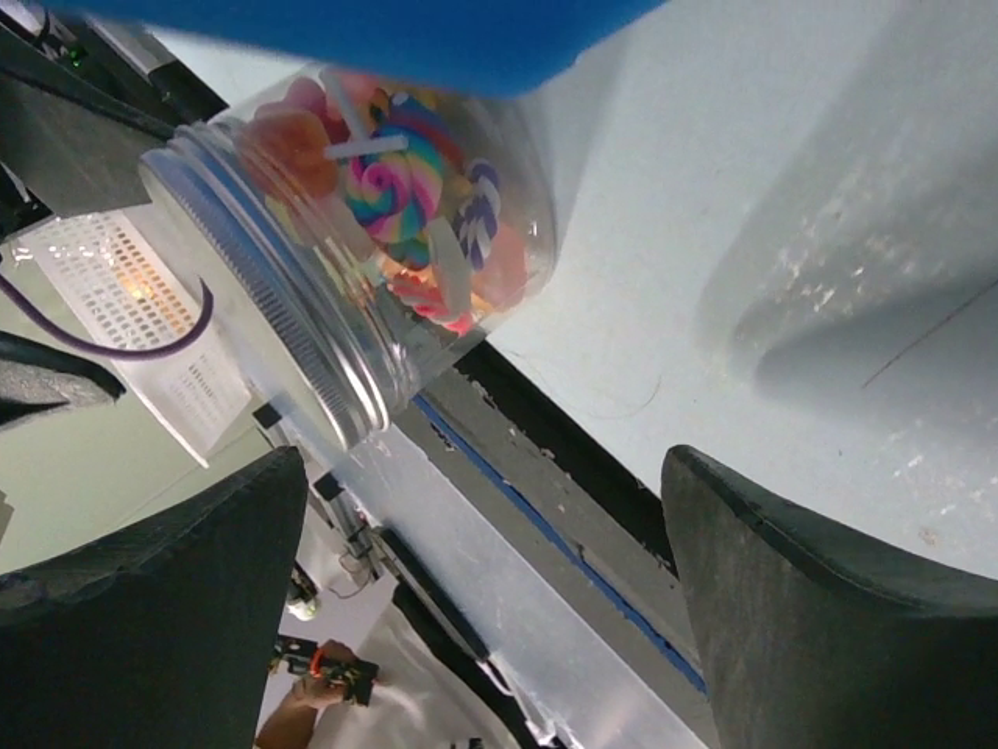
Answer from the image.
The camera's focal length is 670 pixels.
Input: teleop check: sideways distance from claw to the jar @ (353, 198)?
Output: 1.0 inches left
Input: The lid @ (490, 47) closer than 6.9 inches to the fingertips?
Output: yes
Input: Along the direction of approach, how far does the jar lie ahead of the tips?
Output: 1.3 inches
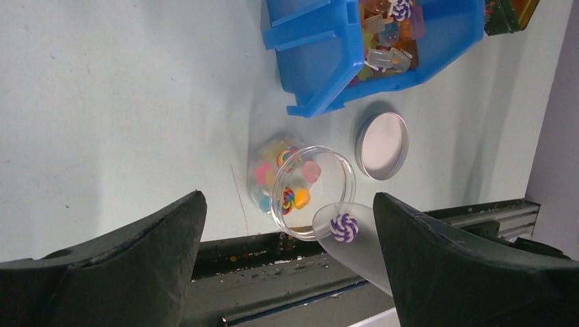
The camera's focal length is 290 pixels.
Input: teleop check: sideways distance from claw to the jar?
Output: 0.9 inches right
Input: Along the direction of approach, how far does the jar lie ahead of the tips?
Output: 4.3 inches
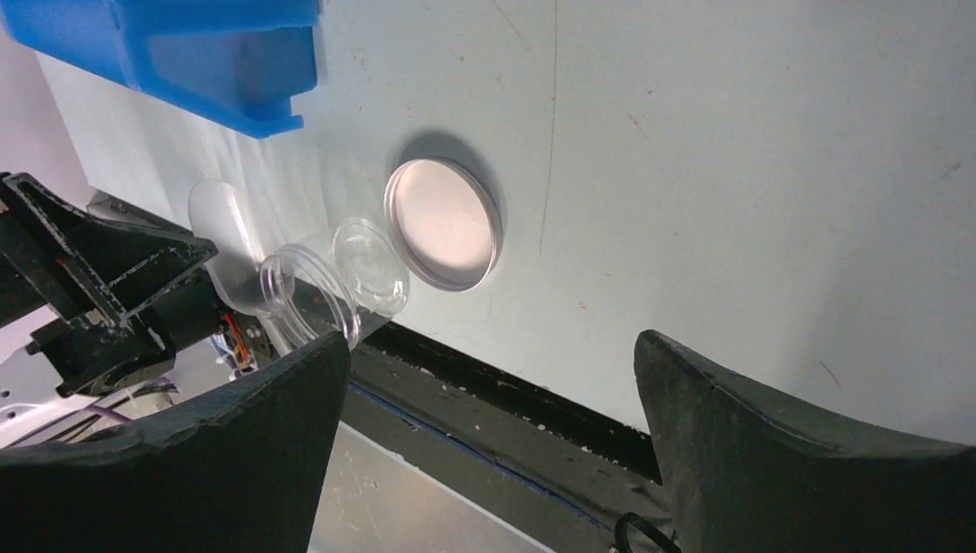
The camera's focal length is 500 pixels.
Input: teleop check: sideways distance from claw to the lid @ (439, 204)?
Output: 1.2 inches left
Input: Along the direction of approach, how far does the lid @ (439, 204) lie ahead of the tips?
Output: 5.8 inches
